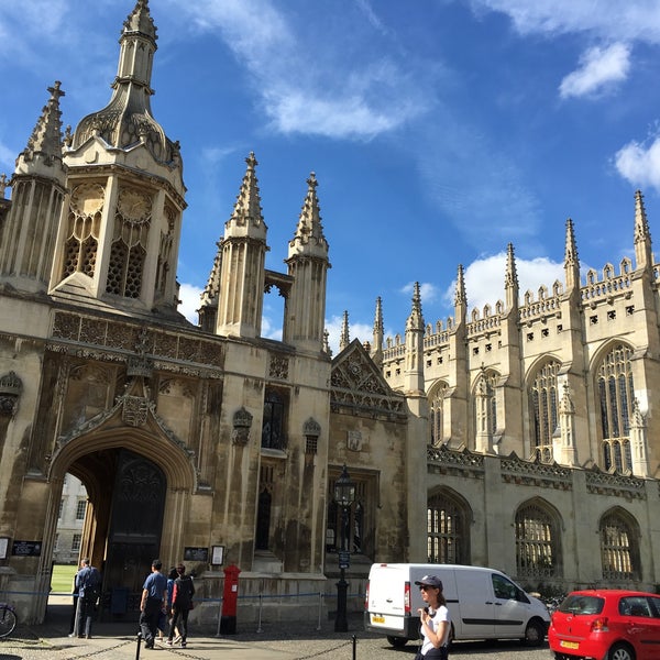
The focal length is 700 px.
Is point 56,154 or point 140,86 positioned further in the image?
point 140,86

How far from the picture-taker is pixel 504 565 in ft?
77.0

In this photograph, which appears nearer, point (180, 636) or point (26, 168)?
point (180, 636)

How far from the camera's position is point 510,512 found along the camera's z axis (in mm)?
24125

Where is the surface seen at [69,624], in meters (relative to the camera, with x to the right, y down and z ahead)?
(-5.72, 6.47, 15.45)

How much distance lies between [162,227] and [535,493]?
15.8 m

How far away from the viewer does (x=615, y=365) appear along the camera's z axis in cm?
4172

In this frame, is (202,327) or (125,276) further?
(202,327)

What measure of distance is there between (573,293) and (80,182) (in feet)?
108

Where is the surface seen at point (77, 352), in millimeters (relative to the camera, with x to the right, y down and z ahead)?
(-5775, 516, 16078)

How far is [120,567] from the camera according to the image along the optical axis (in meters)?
16.5

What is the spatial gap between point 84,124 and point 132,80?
2.11m

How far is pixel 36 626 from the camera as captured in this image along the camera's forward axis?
14.5m

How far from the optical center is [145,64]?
70.7 feet

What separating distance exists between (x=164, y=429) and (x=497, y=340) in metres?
35.0

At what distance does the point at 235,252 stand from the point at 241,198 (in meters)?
1.73

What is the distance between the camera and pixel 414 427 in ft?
70.6

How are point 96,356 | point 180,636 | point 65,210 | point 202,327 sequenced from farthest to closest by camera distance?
point 202,327
point 65,210
point 96,356
point 180,636

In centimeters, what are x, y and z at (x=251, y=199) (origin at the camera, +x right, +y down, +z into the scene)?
(-223, -369, 1991)

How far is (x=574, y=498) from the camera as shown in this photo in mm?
26172

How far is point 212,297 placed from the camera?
24.0 meters

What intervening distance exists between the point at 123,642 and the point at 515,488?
1536 centimetres

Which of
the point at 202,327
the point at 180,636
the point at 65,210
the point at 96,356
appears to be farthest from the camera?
the point at 202,327
